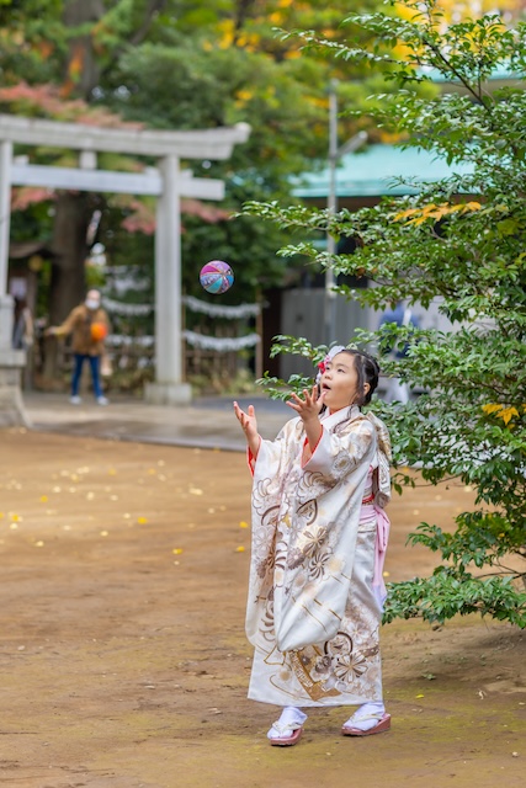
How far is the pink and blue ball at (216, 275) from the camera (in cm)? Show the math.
Opposite edges: (199, 277), (234, 278)
Actual span ≈ 14.0 cm
Span in the image = √((234 − 199)² + (278 − 277)²) = 35 px
Focal length ≈ 1370 px
Distance = focal length × actual span ÷ span in the image = 1370 × 14.0 ÷ 35 = 548.0 cm
